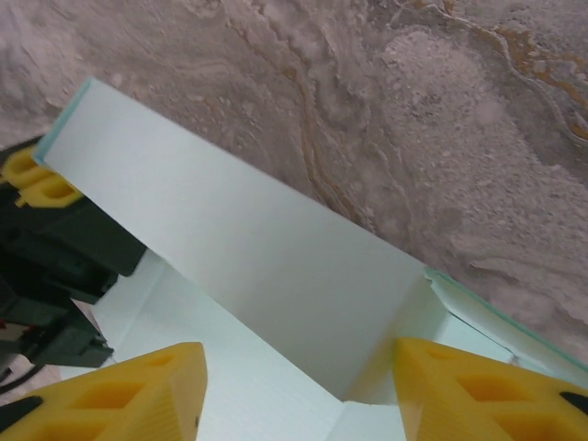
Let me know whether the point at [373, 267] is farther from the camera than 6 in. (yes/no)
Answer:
no
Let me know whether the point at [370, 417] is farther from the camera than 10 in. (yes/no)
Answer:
no
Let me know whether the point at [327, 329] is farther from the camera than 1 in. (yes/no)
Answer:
yes
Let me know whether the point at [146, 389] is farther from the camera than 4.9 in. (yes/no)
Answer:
no
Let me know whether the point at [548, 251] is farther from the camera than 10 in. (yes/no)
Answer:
no
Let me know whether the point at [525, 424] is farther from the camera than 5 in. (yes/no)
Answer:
no
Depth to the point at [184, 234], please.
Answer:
Roughly 4.3 in.
